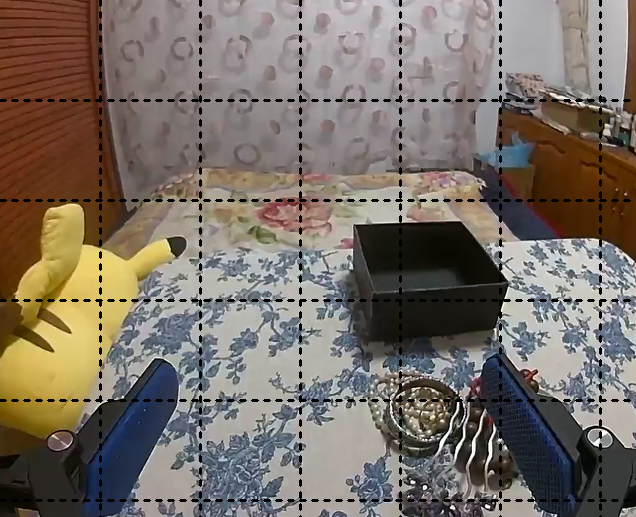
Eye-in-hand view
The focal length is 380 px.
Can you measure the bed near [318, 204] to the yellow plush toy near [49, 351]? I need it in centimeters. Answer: about 102 cm
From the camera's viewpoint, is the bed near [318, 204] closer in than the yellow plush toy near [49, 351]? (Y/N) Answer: N
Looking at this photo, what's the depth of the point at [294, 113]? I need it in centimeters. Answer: about 206 cm
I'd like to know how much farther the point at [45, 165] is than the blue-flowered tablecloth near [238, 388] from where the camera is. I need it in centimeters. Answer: about 50 cm
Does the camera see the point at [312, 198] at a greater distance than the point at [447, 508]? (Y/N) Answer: Y
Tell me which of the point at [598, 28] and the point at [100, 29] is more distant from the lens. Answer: the point at [598, 28]
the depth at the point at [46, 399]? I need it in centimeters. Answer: about 40 cm
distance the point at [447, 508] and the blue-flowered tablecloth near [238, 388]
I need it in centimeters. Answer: about 18 cm
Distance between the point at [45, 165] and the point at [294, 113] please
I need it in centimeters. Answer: about 152 cm
